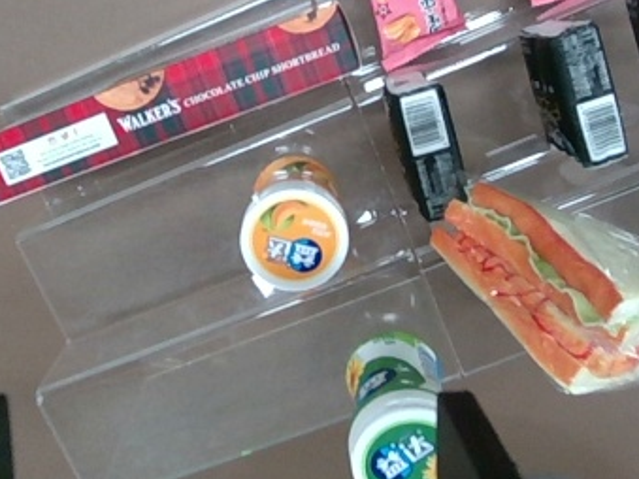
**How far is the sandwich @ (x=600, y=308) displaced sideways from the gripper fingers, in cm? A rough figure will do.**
14 cm right

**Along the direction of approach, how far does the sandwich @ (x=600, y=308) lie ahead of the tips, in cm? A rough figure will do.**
12 cm

